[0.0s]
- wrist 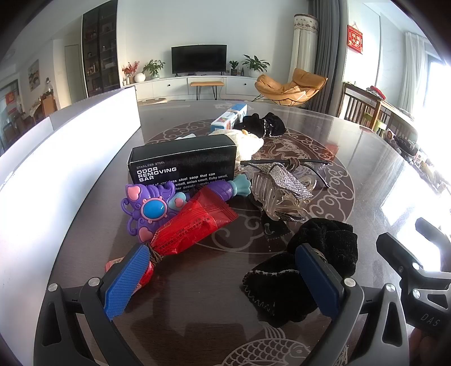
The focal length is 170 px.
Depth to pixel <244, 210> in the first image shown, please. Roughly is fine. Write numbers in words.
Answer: twenty-one centimetres
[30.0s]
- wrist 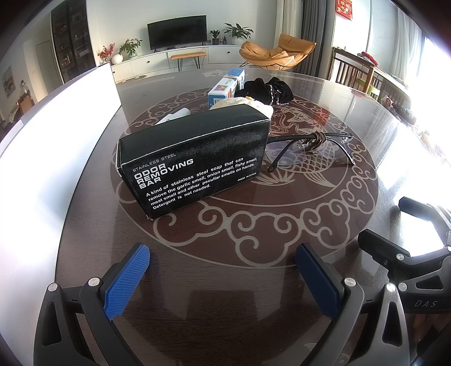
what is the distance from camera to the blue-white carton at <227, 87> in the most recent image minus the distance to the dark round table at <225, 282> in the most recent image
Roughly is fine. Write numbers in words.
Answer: nine centimetres
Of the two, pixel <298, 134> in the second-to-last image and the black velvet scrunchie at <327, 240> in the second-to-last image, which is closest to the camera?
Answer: the black velvet scrunchie at <327, 240> in the second-to-last image
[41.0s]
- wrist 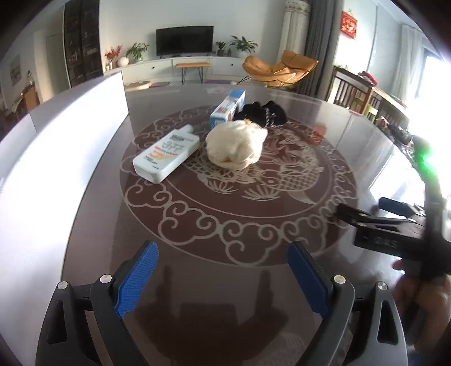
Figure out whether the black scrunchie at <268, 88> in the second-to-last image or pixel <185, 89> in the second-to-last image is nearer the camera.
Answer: the black scrunchie at <268, 88> in the second-to-last image
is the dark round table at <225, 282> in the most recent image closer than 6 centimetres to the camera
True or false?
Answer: false
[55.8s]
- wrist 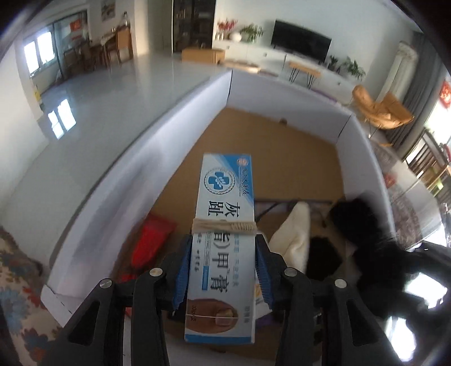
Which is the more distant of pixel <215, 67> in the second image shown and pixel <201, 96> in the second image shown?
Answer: pixel <215, 67> in the second image shown
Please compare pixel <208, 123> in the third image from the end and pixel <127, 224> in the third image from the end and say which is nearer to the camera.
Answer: pixel <208, 123> in the third image from the end
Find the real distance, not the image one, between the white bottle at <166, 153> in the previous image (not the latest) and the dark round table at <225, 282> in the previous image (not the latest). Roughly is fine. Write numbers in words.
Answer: sixteen centimetres
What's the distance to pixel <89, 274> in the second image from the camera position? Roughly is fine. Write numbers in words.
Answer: ten centimetres
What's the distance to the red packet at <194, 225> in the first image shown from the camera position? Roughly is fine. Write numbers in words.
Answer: fifteen centimetres
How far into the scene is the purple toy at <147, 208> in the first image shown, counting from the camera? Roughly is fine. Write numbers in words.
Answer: sixteen centimetres
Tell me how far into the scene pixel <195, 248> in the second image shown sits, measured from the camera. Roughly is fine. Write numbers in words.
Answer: twelve centimetres
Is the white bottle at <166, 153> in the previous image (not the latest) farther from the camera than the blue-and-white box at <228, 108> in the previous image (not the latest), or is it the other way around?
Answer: the blue-and-white box
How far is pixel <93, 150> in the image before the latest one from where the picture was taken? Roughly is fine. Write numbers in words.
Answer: twenty centimetres
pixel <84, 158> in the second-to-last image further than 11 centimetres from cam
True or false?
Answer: true
